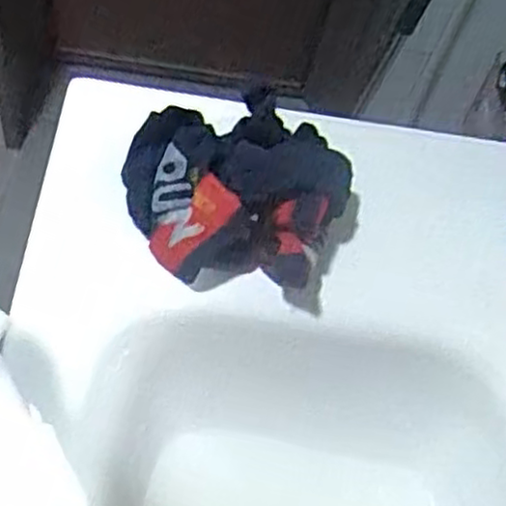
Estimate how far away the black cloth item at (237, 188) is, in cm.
47.9
